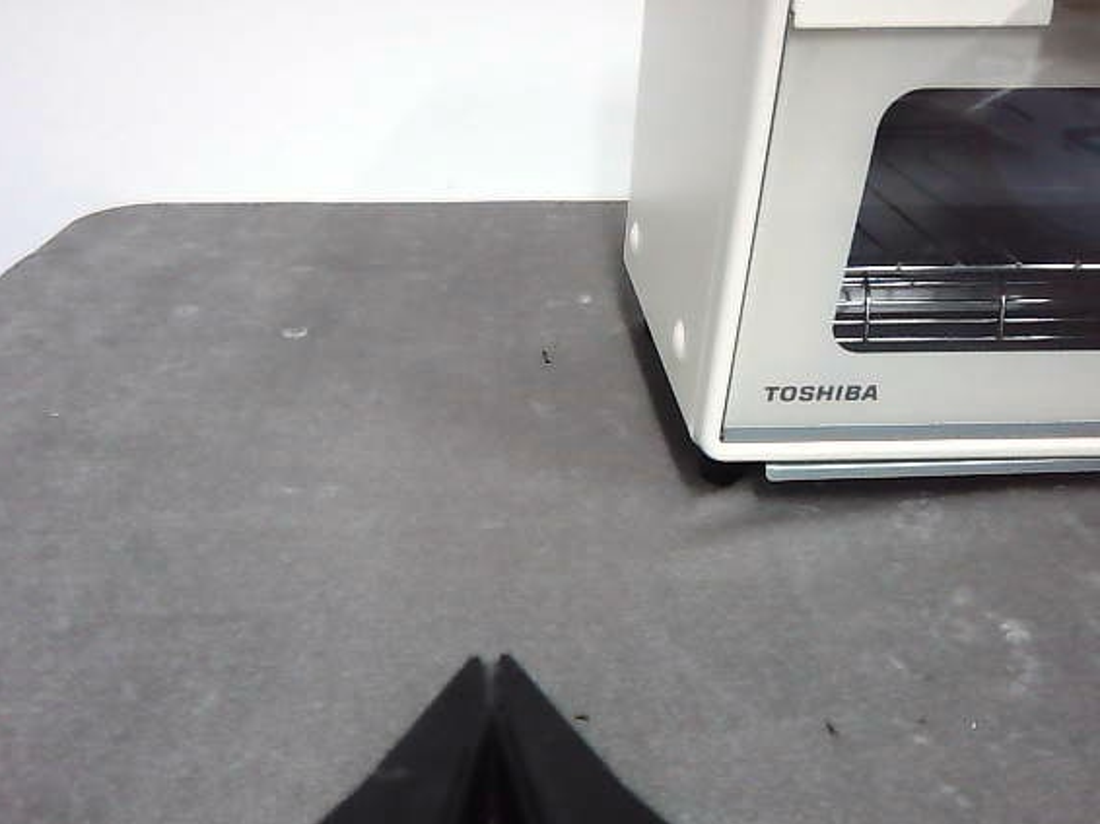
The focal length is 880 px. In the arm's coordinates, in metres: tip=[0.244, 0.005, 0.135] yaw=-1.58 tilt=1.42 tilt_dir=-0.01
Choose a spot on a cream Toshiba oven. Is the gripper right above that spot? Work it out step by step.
Cream Toshiba oven: at (842, 257)
Where the gripper would land: below the image
Gap right in the image: about 0.117 m
Gap up in the image: about 0.200 m
Image right, in the arm's axes = (cos(yaw), sin(yaw)) = (cos(-1.58), sin(-1.58)) = (-0.009, -1.000)
Image up, in the arm's axes = (-sin(yaw), cos(yaw)) = (1.000, -0.009)
Move = gap right * image right + gap up * image up = 0.117 * (-0.009, -1.000) + 0.200 * (1.000, -0.009) = (0.199, -0.119) m
Goal = tip + move = (0.244, 0.005) + (0.199, -0.119) = (0.443, -0.114) m
Distance to move = sqrt(0.199^2 + (-0.119)^2) = 0.232 m
Lined up (within 0.02 m)? 0.232 >= 0.02, so no
